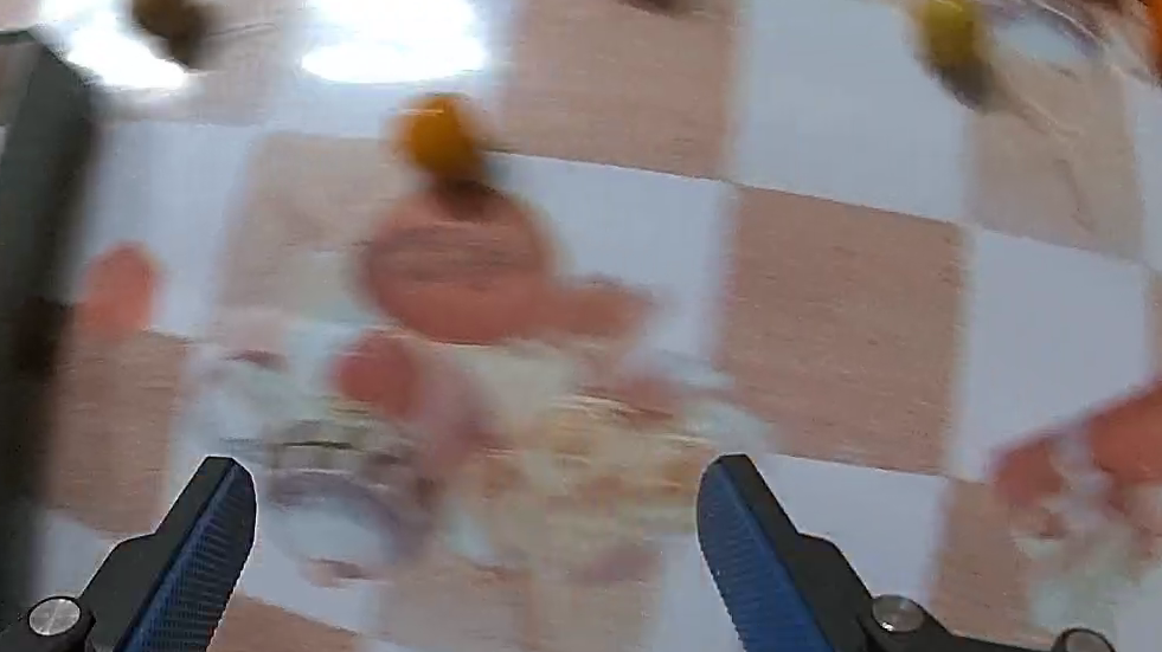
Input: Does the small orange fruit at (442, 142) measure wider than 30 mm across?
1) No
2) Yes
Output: 1
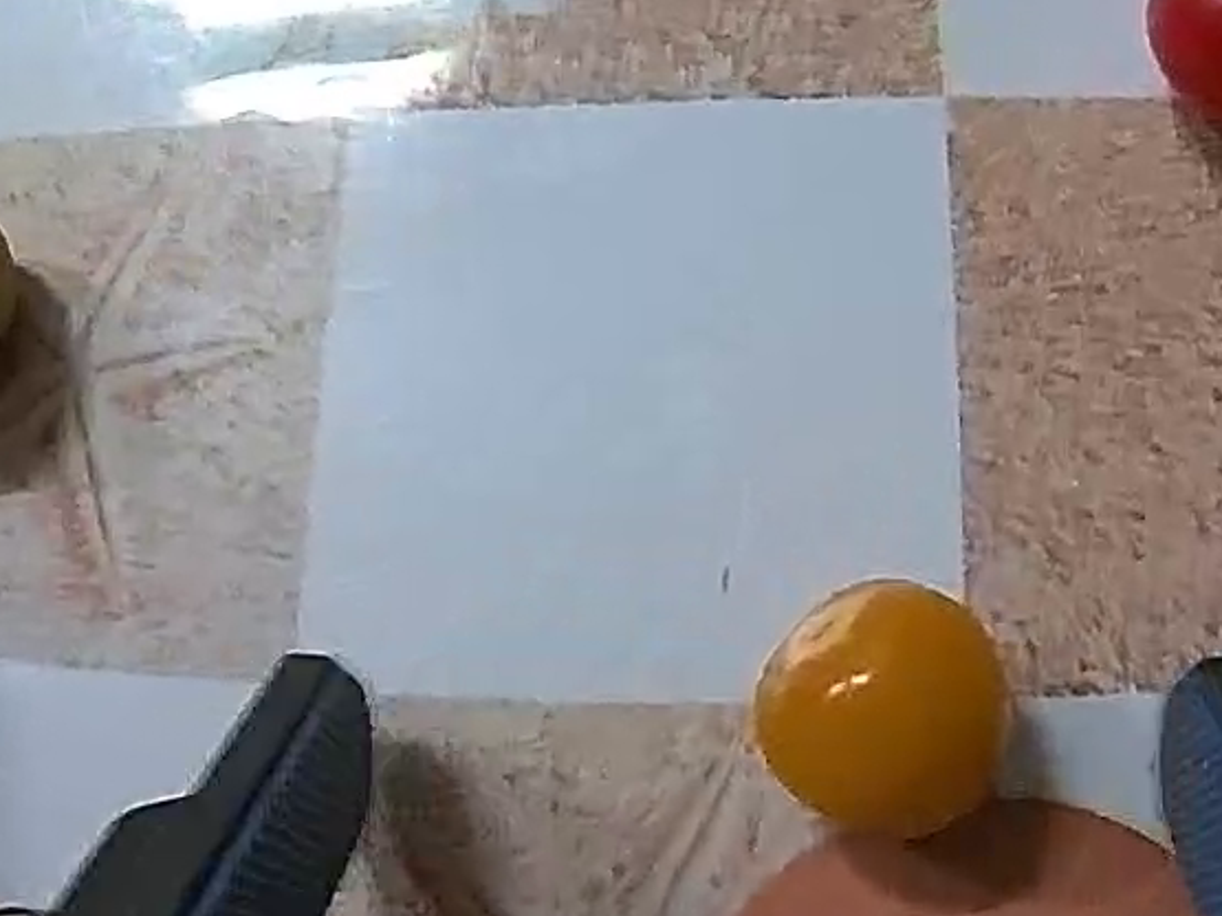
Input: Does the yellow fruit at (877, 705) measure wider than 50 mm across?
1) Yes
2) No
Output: 2
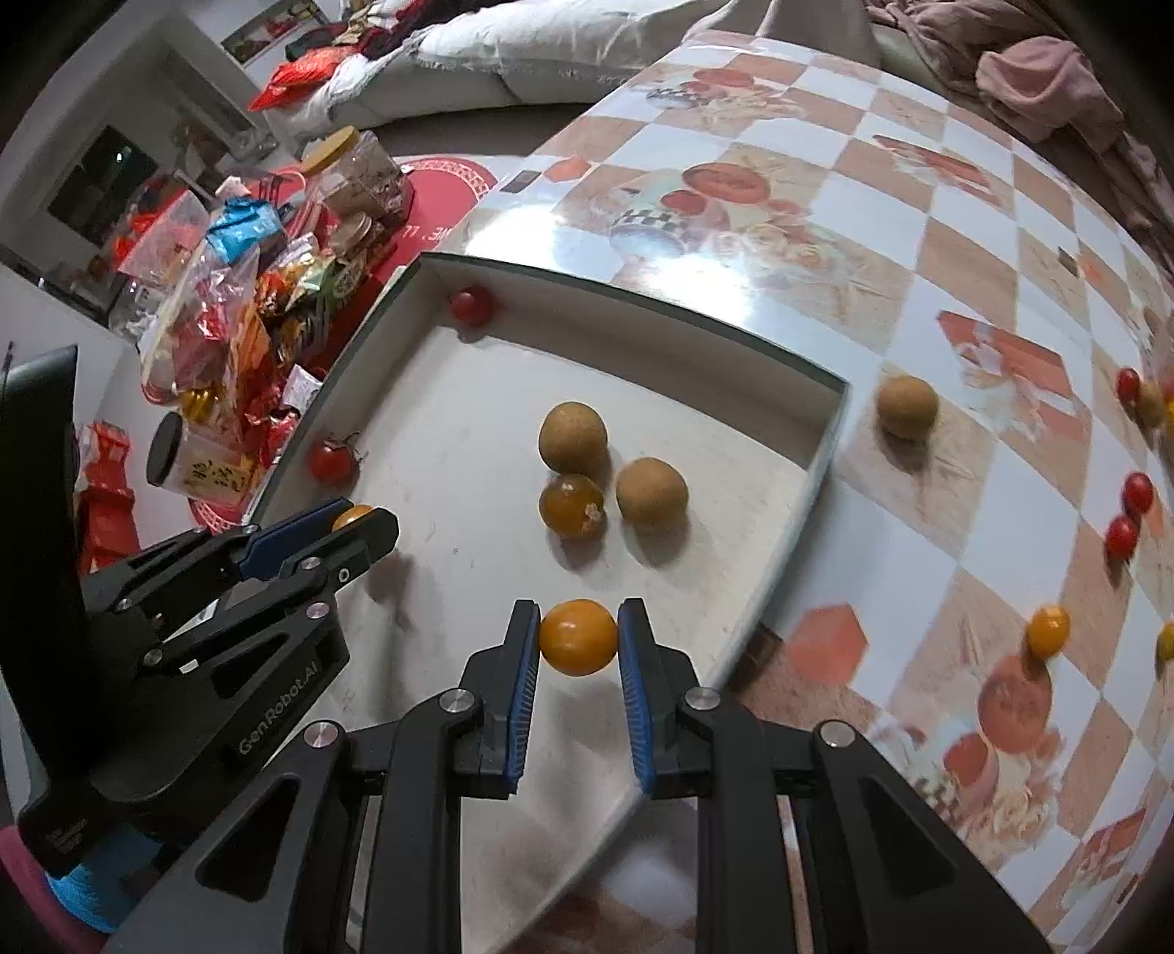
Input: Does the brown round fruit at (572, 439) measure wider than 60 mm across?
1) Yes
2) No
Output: 2
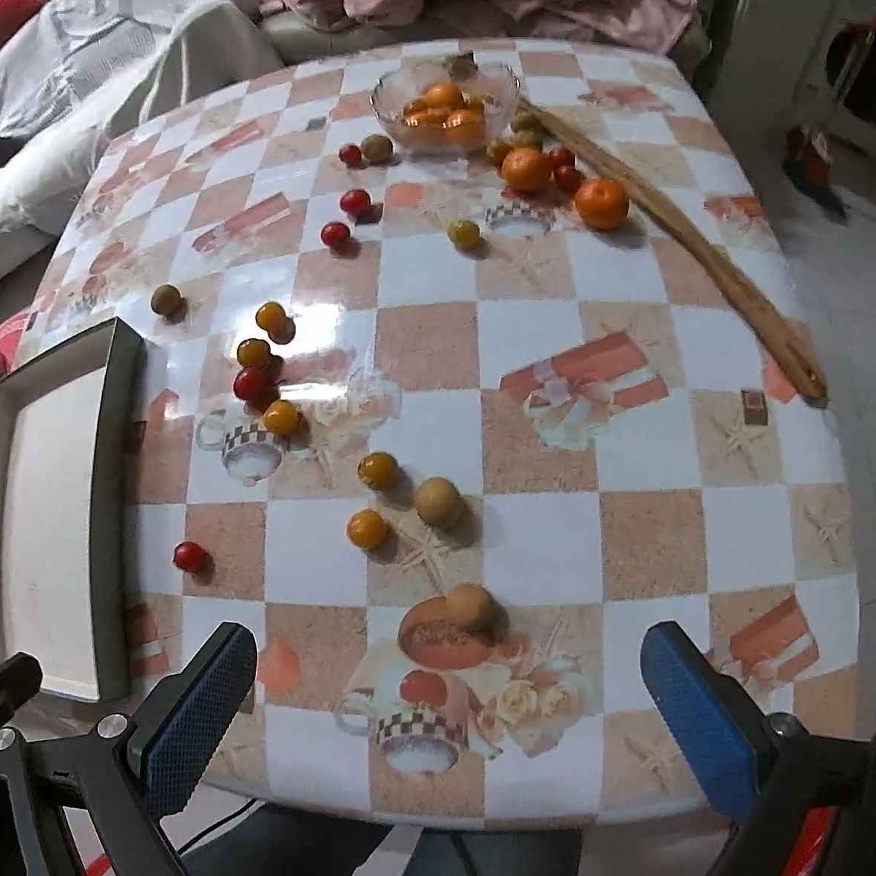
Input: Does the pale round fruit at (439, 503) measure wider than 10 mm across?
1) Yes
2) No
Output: 1
